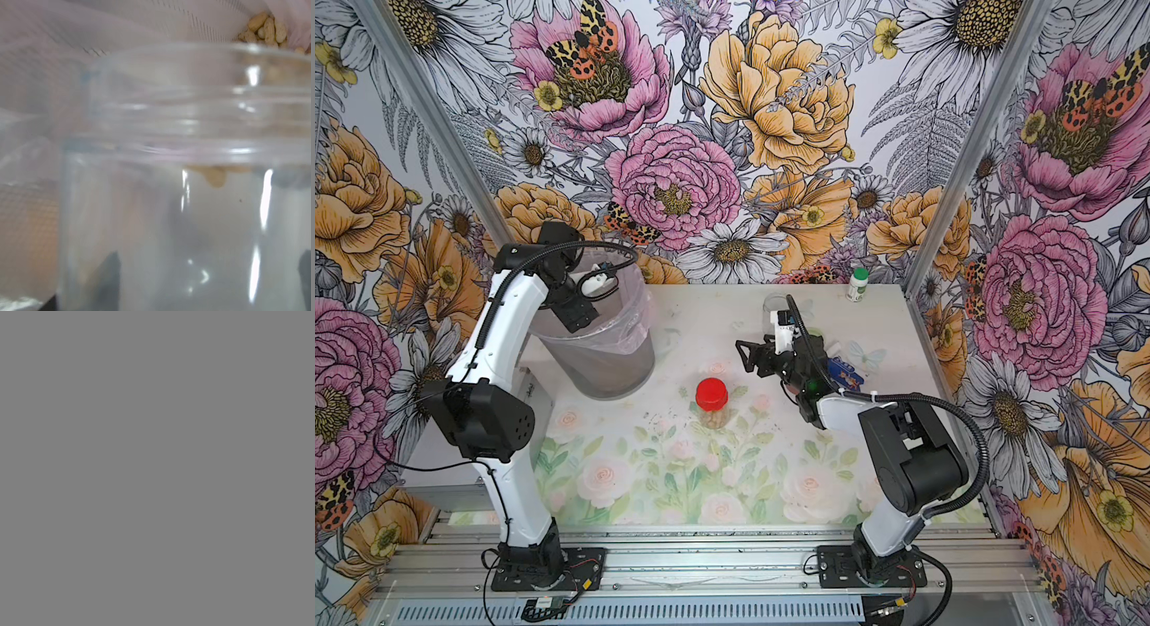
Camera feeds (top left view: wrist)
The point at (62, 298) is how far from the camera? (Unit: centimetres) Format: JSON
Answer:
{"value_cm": 6.5}
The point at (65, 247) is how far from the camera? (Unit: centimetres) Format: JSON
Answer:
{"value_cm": 7.4}
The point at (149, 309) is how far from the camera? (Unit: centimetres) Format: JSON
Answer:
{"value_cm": 7.0}
